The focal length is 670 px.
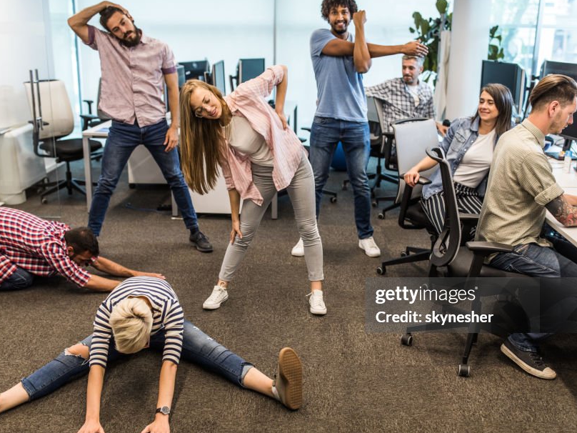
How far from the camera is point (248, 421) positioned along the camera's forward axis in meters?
2.50

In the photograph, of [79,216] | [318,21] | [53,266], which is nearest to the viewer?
[53,266]

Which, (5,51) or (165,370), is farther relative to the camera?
(5,51)

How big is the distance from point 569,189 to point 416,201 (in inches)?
30.6

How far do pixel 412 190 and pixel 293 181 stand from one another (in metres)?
0.76

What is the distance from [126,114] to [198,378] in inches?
71.5

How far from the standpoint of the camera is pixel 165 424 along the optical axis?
2392 millimetres

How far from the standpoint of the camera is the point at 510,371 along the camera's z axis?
286 cm

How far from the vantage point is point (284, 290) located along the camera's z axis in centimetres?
366

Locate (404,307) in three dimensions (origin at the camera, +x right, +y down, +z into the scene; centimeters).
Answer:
(61, 47, 348)

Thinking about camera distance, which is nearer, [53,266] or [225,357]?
[225,357]

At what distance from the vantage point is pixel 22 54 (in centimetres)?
517

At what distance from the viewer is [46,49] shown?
17.0ft

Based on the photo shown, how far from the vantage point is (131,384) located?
2734 mm

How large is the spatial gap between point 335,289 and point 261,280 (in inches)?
17.0

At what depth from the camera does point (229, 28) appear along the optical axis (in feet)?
23.9

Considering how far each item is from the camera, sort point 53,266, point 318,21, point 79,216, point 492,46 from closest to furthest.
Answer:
point 53,266
point 79,216
point 492,46
point 318,21

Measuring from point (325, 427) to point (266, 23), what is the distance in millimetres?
5626

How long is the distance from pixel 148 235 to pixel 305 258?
156cm

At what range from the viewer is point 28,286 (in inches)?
143

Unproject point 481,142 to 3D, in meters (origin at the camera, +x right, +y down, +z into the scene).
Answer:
(0.95, -0.36, 3.29)

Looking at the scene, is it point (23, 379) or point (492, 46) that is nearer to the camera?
point (23, 379)

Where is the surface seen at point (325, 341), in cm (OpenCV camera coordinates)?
(17, 58, 310)
